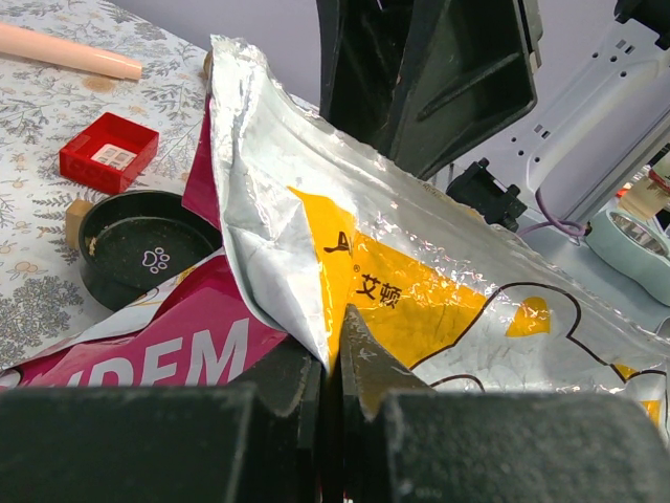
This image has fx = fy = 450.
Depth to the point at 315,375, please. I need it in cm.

Close to 8.8 centimetres.

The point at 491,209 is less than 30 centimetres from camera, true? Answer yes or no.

no

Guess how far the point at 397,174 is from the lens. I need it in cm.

15.3 centimetres.

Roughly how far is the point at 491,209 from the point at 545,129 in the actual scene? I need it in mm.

They're about 99 millimetres apart.

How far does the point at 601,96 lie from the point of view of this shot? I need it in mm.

Somewhere near 444 millimetres.

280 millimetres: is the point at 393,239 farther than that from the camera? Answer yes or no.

no

